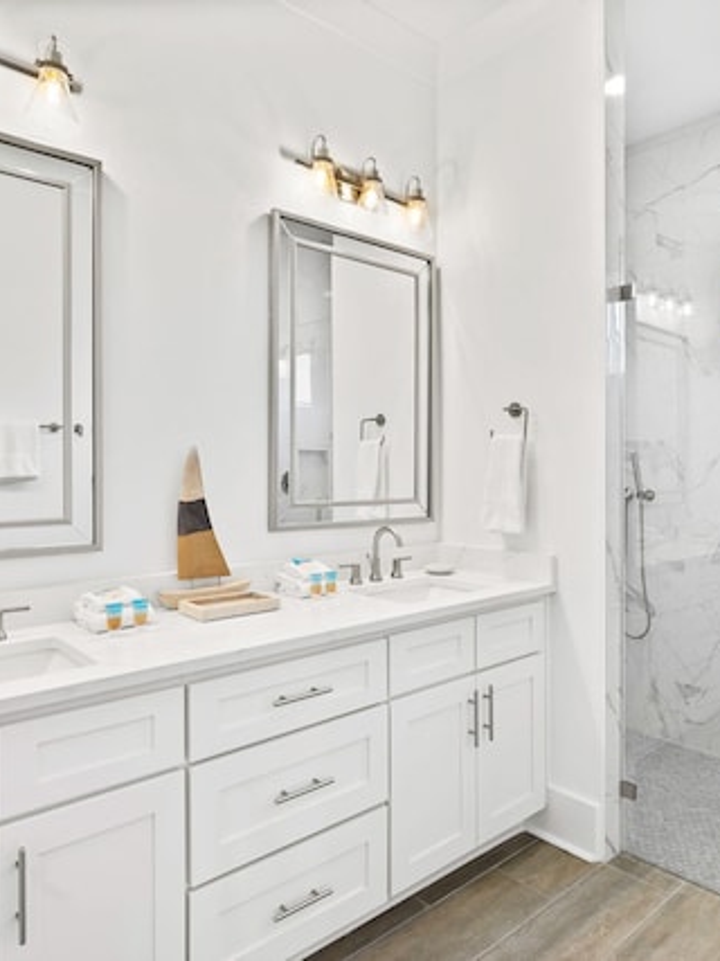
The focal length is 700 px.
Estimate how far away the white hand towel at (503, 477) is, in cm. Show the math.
Edges: (507, 433), (505, 534)
Real span ~ 35.5 cm
Apparent span = sqrt((507 - 505)**2 + (534 - 433)**2) = 101 px
Depth = focal length * real span / apparent span = 700 * 35.5 / 101 = 246.0 cm
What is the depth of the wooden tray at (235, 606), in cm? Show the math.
Edges: (180, 613), (278, 599)
Real span ~ 27.3 cm
Apparent span = sqrt((278 - 180)**2 + (613 - 599)**2) = 99 px
Depth = focal length * real span / apparent span = 700 * 27.3 / 99 = 193.0 cm
